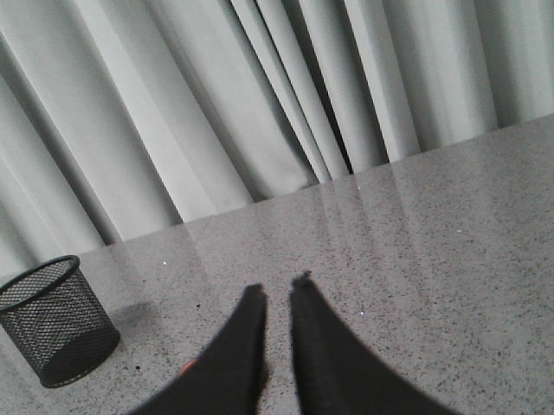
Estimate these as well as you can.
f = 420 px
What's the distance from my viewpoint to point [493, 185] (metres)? about 0.468 metres
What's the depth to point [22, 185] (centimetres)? about 71.2 centimetres
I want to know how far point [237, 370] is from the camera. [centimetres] about 7.3 centimetres
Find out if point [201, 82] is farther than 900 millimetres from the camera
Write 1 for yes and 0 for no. 0
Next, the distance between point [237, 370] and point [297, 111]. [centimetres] about 60.6 centimetres
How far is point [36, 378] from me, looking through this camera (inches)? about 17.0 inches
